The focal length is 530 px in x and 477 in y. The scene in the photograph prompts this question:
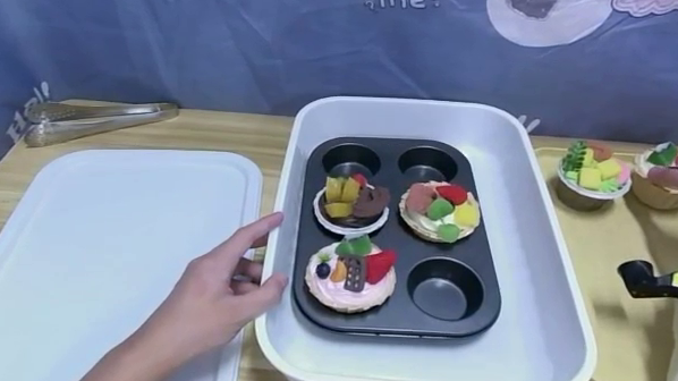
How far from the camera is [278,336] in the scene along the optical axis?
448 mm

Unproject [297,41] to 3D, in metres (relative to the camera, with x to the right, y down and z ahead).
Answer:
(-0.046, -0.185, 0.571)

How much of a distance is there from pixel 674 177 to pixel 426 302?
0.277 meters

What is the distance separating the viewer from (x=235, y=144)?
2.075ft

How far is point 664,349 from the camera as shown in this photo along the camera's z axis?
462mm

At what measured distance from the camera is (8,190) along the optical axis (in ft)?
1.869

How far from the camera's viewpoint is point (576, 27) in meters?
0.513

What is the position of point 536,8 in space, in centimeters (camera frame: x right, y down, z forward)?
(19.0, -19.5, 49.5)

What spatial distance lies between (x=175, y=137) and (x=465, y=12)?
0.369 m

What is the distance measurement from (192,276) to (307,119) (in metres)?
0.250

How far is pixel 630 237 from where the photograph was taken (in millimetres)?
548

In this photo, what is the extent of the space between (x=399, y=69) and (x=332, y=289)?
0.298 meters

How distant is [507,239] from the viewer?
0.537 metres

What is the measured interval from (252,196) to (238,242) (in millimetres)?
160

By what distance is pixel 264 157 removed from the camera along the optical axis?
0.619m

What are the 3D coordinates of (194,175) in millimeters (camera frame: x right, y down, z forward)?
(-162, -19, 585)

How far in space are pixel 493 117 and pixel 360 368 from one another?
1.050 feet

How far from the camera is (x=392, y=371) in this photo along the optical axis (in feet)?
1.416
